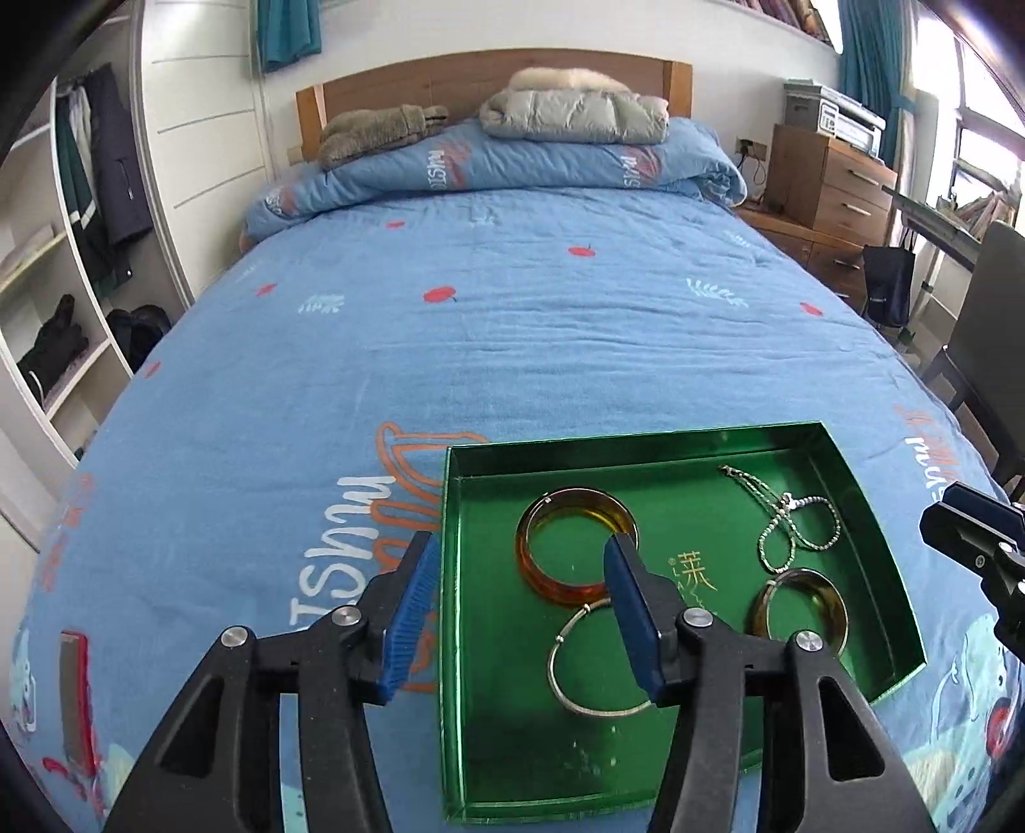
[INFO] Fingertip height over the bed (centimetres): 10.5
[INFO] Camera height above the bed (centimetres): 22.4
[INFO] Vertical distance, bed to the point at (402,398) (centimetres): 0.0
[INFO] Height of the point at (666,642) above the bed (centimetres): 14.3
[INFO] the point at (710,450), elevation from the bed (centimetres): 1.5
